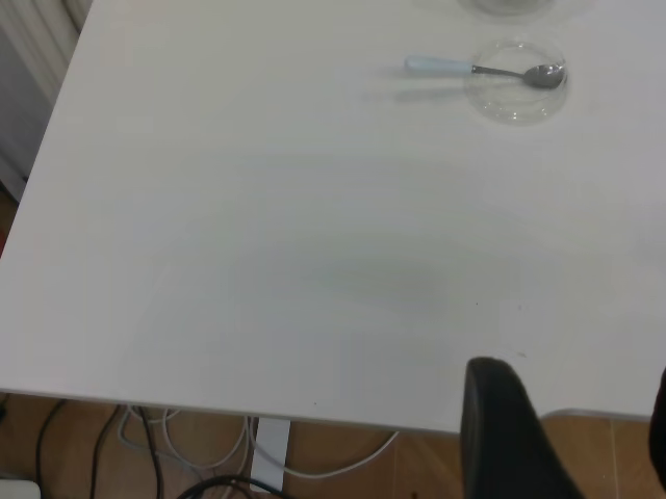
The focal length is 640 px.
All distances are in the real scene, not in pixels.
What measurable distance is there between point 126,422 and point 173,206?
775mm

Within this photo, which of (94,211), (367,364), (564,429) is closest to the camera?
(367,364)

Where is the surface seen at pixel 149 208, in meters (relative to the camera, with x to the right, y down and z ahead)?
(-0.158, -0.040, 0.529)

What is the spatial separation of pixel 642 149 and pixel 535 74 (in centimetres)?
11.1

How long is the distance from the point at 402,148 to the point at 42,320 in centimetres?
31.8

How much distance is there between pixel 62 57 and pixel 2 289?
17.16 inches

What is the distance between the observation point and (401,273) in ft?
1.62

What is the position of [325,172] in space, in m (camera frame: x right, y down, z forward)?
(-0.013, -0.071, 0.537)

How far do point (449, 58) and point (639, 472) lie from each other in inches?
33.15

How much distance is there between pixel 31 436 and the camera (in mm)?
1176

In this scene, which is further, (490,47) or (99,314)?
(490,47)

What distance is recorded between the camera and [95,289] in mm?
500

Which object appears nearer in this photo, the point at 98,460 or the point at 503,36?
the point at 503,36

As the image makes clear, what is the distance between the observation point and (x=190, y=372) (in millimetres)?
469

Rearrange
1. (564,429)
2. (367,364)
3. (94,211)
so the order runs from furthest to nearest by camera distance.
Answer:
(564,429)
(94,211)
(367,364)

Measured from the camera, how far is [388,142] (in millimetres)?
546

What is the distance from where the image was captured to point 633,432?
43.63 inches

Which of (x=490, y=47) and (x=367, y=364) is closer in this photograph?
(x=367, y=364)

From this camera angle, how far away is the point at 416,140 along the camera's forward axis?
54.5cm

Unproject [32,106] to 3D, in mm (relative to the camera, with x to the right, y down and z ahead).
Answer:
(-422, -207, 885)

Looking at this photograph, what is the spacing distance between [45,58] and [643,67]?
684 mm

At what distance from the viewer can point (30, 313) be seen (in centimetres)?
49.4

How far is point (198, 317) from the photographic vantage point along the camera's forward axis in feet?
1.60
